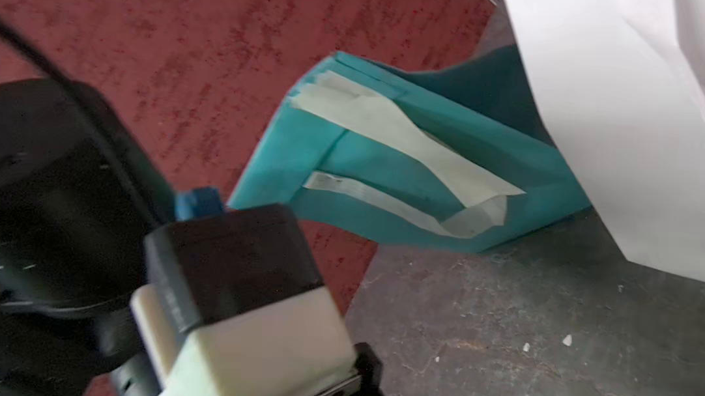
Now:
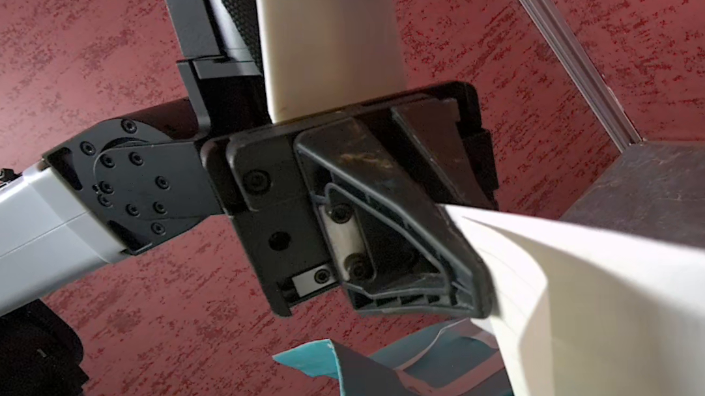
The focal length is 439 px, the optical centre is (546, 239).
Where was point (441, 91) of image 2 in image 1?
moved
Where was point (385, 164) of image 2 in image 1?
moved
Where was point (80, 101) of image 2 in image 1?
out of view
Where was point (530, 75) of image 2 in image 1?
out of view
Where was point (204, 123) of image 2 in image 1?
moved
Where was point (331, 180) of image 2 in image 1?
moved
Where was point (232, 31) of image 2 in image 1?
out of view
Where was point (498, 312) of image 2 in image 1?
moved
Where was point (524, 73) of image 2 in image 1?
out of view
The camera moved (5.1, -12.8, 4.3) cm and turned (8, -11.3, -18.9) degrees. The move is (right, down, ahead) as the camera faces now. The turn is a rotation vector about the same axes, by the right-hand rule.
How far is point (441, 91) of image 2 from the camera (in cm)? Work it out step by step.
Match in image 1: it moved, so can't triangulate
Estimated depth ~ 18.9 cm
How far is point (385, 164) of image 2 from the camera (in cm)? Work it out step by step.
Match in image 1: it moved, so can't triangulate
Estimated depth ~ 13.6 cm
